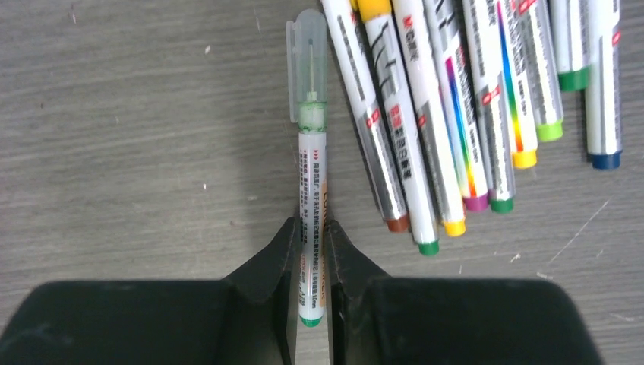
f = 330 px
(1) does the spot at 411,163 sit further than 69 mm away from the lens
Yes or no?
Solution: yes
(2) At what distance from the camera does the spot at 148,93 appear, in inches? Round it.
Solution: 5
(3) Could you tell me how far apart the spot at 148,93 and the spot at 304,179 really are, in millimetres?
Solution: 74
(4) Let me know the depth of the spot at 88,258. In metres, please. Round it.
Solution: 0.16
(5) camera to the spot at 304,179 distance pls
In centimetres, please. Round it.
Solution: 13
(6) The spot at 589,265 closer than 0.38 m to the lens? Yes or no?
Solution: yes
